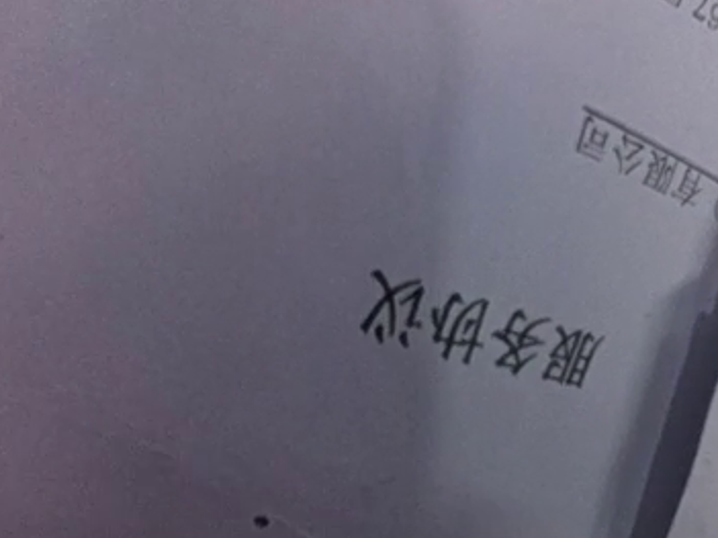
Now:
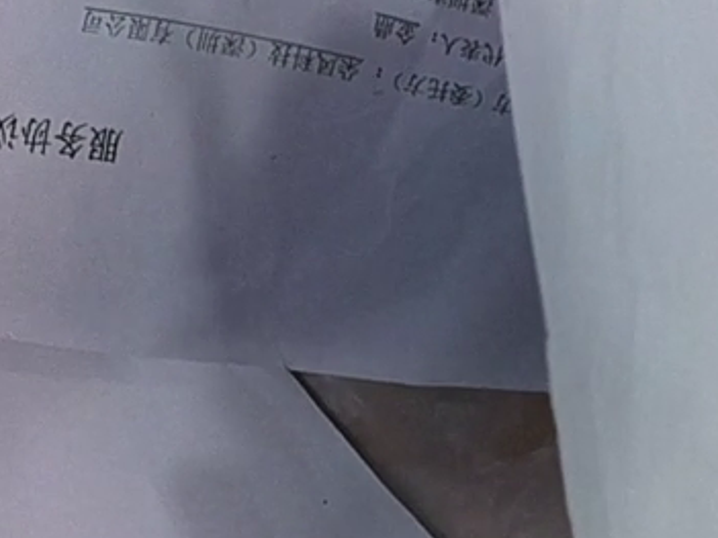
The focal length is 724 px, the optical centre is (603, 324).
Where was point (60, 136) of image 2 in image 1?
[494, 331]
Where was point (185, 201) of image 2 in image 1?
[655, 449]
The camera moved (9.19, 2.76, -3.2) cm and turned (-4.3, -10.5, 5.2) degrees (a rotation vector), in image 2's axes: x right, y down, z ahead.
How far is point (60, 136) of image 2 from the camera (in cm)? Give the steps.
Match in image 1: (494, 331)
Lens distortion: too large to triangulate
Depth ~ 9.3 cm
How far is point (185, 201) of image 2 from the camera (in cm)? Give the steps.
Match in image 1: (655, 449)
Lens distortion: too large to triangulate
Depth ~ 10.8 cm
